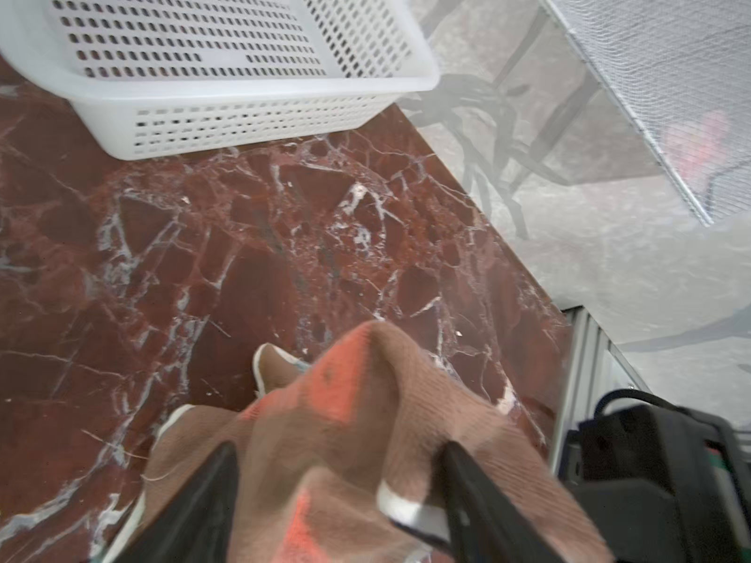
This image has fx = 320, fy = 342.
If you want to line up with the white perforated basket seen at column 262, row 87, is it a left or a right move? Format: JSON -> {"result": "left"}
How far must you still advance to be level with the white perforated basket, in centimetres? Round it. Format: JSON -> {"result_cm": 18}
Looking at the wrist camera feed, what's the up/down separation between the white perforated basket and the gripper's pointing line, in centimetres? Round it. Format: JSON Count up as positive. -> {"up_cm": 10}
